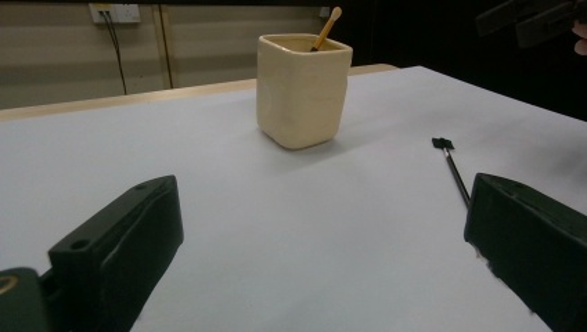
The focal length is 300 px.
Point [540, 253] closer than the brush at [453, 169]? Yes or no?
Yes

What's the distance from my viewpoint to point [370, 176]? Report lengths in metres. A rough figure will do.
0.32 m

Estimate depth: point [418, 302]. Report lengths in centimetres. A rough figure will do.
20 cm

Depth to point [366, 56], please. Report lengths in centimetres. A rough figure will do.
157 cm

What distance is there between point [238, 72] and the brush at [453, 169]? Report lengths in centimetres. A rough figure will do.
148 cm

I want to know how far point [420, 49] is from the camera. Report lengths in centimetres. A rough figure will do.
125 cm

